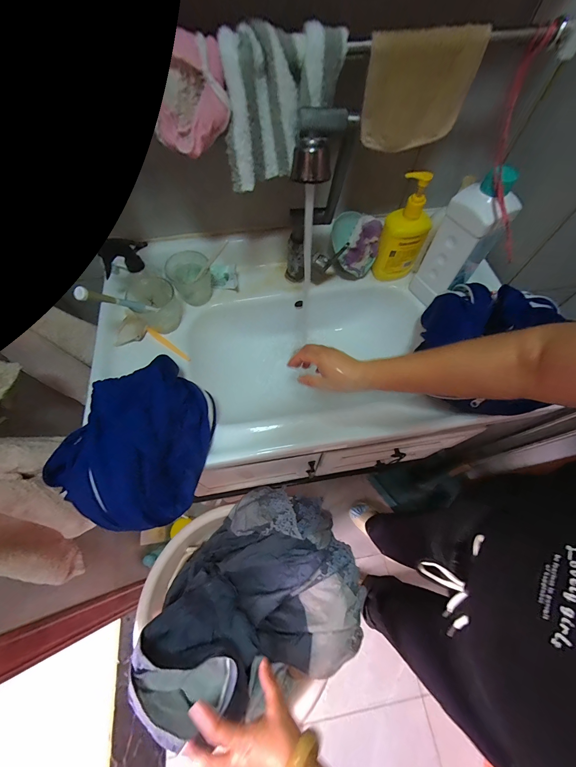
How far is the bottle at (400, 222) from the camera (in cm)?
55.0
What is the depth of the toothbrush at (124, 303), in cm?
47.7
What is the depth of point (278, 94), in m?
0.343
